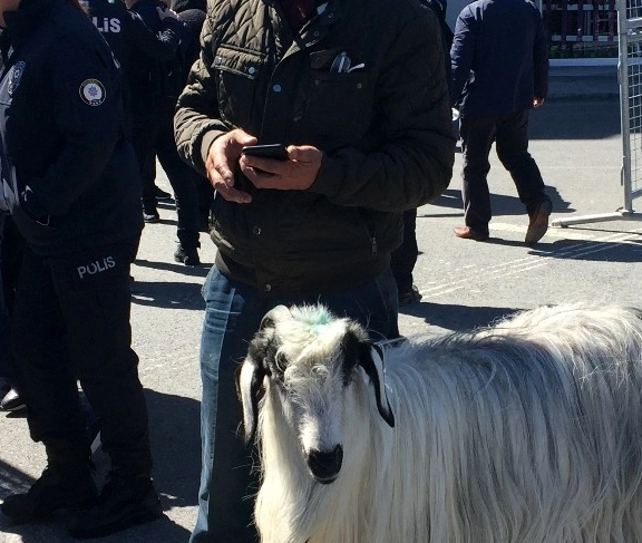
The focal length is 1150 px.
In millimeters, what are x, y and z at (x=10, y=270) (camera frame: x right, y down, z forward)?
(-1645, -5, 6248)

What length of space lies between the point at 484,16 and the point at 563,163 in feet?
12.7

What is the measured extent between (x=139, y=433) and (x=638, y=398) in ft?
6.99

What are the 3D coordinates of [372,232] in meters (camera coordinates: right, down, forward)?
(0.14, -0.11, 3.09)

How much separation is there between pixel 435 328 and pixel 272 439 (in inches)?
160

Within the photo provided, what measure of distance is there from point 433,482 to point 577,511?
1.50ft

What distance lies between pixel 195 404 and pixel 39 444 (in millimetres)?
781

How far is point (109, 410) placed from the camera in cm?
443

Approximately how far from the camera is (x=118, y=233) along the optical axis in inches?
171

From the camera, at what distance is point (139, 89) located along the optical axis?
28.1ft

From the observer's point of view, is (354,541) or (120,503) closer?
(354,541)

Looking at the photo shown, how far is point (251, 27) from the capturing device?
10.0 ft

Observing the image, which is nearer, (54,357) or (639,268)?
(54,357)

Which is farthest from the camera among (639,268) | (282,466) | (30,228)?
(639,268)

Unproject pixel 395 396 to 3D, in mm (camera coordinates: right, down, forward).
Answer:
(183, 308, 2816)

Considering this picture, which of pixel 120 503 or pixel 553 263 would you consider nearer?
pixel 120 503

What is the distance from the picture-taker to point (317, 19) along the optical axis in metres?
2.95

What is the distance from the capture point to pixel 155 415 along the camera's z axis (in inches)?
225

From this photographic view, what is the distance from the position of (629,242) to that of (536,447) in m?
5.78

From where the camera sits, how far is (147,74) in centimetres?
856

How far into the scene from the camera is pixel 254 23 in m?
3.05

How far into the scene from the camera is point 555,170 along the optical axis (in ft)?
38.0

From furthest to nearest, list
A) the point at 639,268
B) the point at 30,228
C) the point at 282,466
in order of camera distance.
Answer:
the point at 639,268 → the point at 30,228 → the point at 282,466
